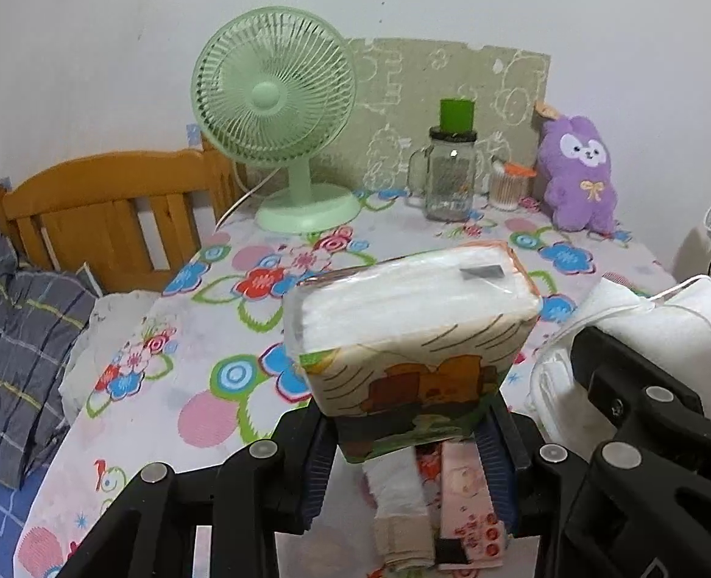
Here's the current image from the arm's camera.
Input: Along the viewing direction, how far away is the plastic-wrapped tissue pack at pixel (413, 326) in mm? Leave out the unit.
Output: 70
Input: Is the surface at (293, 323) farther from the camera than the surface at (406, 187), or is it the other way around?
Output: surface at (406, 187)
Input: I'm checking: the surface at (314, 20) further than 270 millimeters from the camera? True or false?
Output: True
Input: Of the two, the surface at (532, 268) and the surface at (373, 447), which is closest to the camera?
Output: surface at (373, 447)
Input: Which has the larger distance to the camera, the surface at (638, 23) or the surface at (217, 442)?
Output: surface at (638, 23)
